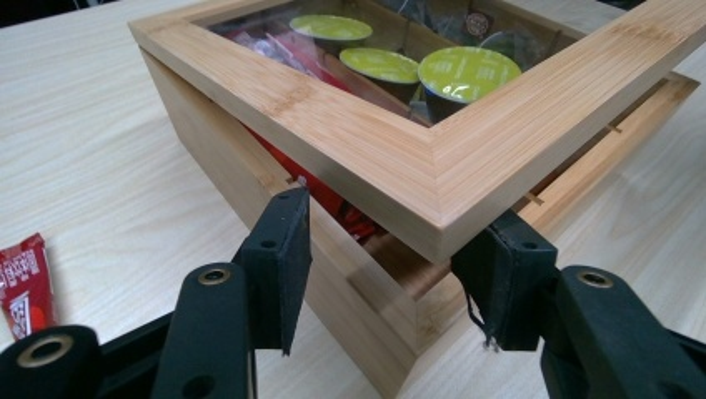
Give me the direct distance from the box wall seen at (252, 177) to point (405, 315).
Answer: 8.3 cm
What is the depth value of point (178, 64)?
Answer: 16.7 cm
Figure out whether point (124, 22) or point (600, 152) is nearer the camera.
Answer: point (600, 152)
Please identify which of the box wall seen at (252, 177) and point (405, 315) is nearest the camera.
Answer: point (405, 315)
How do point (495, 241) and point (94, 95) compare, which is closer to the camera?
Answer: point (495, 241)
